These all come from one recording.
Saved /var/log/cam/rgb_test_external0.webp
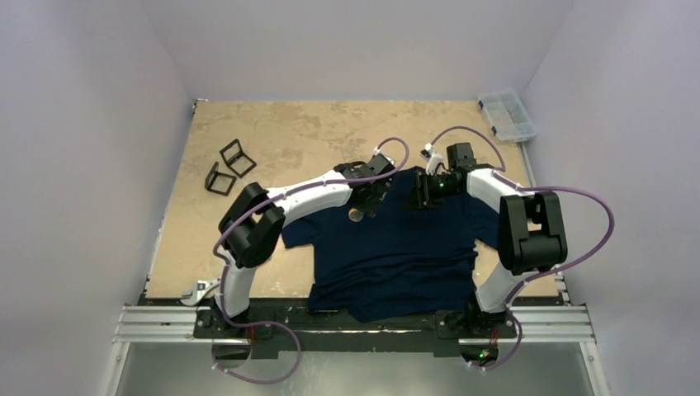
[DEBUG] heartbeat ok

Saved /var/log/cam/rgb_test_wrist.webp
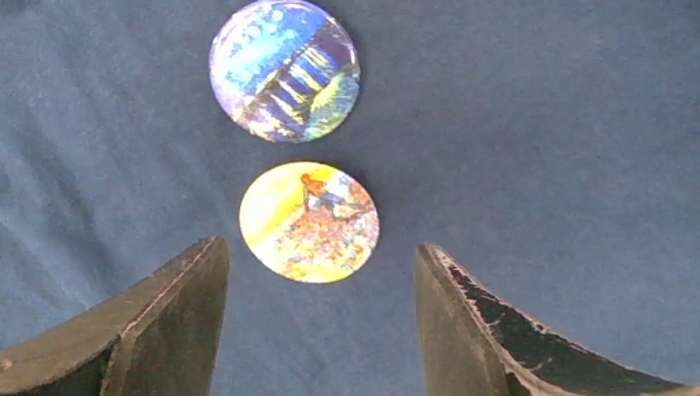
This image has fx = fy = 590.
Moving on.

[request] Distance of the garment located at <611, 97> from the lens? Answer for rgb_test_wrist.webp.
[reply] 6.6 inches.
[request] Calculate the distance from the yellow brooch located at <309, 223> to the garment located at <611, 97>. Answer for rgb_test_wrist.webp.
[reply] 3.8 inches.
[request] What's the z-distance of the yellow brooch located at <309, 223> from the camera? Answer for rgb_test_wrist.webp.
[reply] 7.4 inches.
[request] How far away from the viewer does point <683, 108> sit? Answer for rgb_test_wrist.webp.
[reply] 6.5 inches.
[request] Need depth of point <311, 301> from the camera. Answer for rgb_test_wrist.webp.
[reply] 8.1 inches.
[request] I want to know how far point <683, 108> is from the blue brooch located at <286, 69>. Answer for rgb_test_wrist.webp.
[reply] 4.5 inches.
